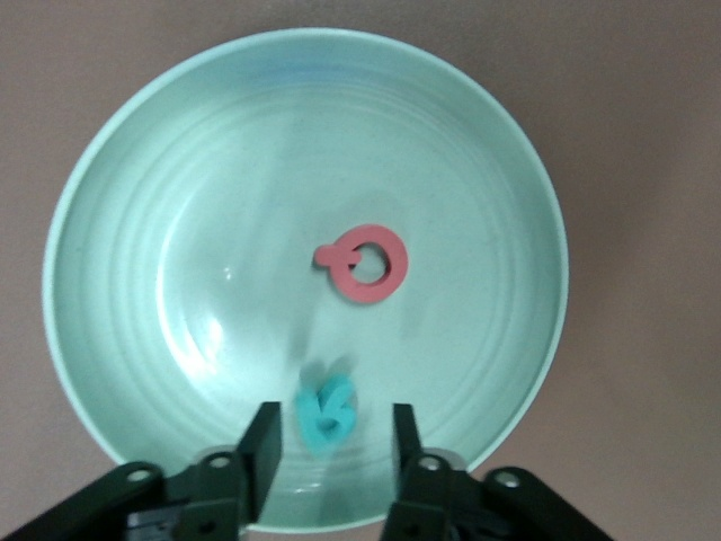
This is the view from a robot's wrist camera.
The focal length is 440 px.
The gripper needs to line up with the red letter at (367,262); what side-to-side move does that take (mm)? Format: JSON Count left as positive.
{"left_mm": -12}
The gripper needs to line up with the blurred teal letter at (323,411); what side-to-side move does that take (mm)? Format: JSON Use signs: + is left.
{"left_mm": 8}
Based on the wrist camera, what up or down move of the end effector aligns it with the red letter at (367,262) (mm)? Format: JSON Use signs: + is up.
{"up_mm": 65}
what's the forward distance to the red letter at (367,262) from the fingertips along the tool axis
Give it in mm. Format: JSON
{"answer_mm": 32}
How far does the arm still need to advance before the fingertips are even with the blurred teal letter at (323,411) (mm)? Format: JSON
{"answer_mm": 30}
